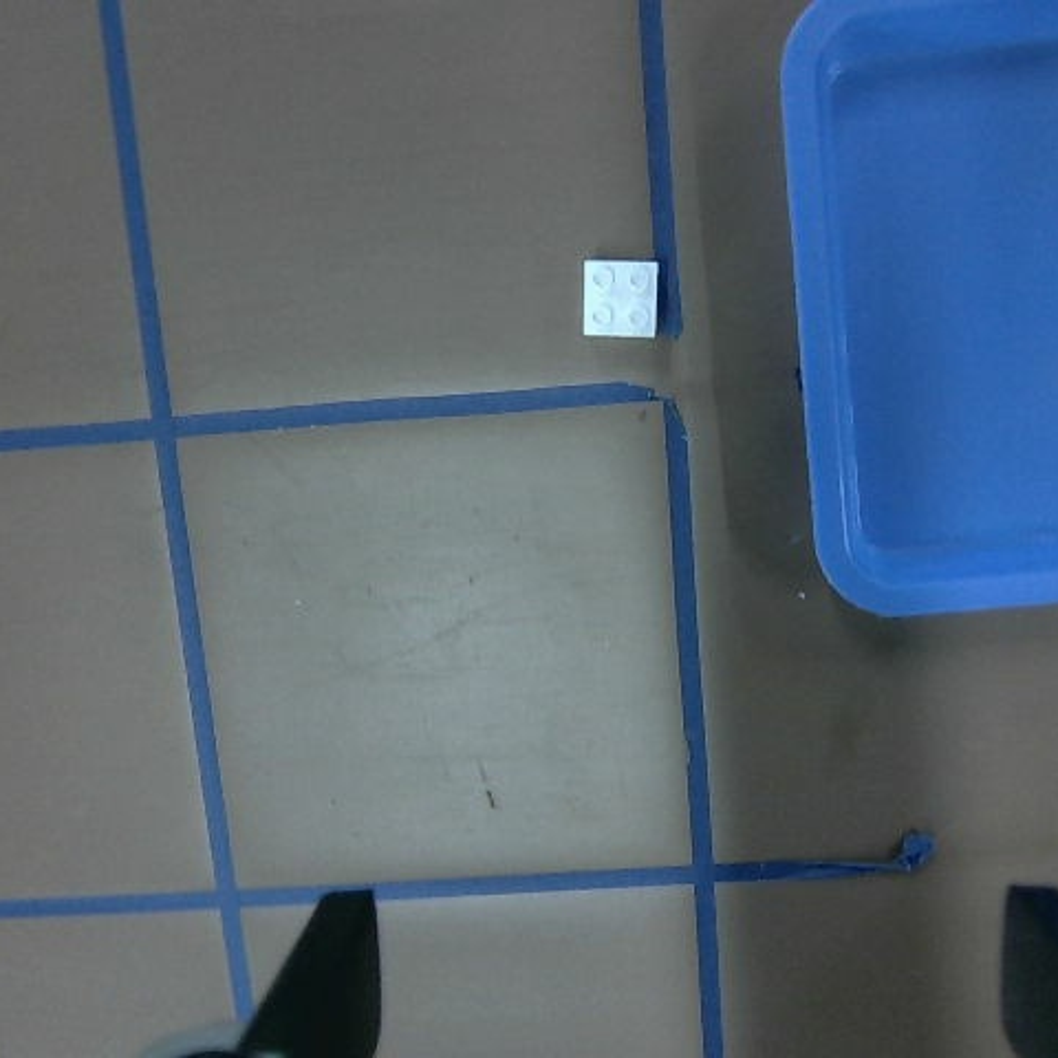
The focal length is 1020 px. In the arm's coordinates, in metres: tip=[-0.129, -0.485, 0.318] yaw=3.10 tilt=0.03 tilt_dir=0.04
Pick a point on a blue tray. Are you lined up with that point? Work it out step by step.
Blue tray: at (1054, 197)
Going straight down, the gripper lands at: (670, 574)
Gap right in the picture ≈ 0.172 m
Gap up in the picture ≈ 0.166 m
Picture right, in the arm's axes = (cos(yaw), sin(yaw)) = (cos(3.10), sin(3.10)) = (-0.999, 0.042)
Picture up, in the arm's axes = (-sin(yaw), cos(yaw)) = (-0.042, -0.999)
Move = gap right × picture right + gap up × picture up = 0.172 × (-0.999, 0.042) + 0.166 × (-0.042, -0.999) = (-0.179, -0.159) m
Target = tip + move = (-0.129, -0.485) + (-0.179, -0.159) = (-0.308, -0.644) m
Distance to move = √((-0.179)² + (-0.159)²) = 0.239 m
Lined up (within 0.02 m)? 0.239 ≥ 0.02, so no
